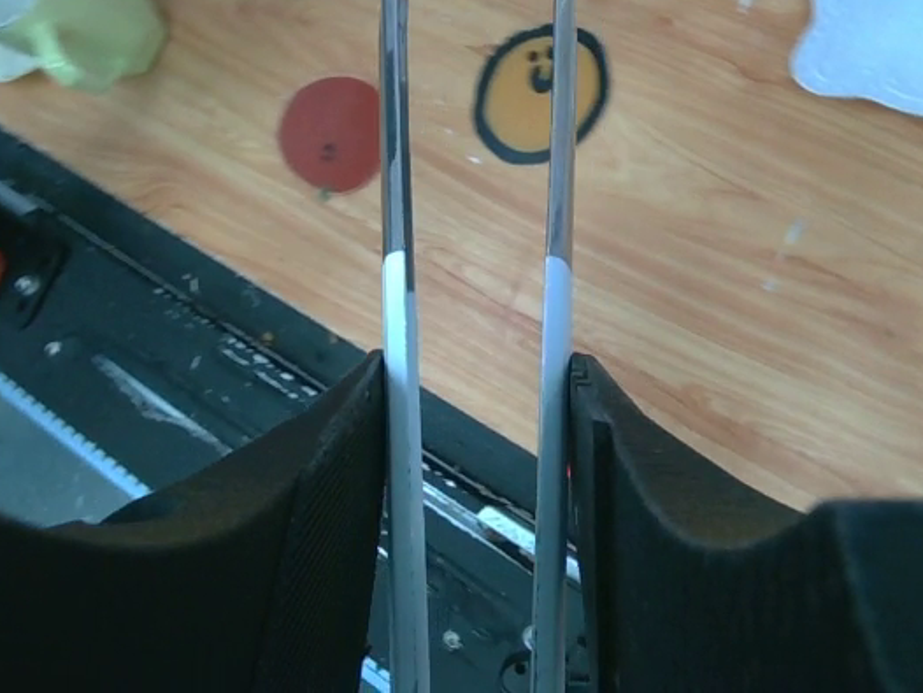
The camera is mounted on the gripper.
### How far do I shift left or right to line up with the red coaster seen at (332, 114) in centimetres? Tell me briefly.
Just about 11.6 cm left.

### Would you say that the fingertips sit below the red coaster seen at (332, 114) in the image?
Yes.

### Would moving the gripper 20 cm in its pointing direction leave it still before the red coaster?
yes

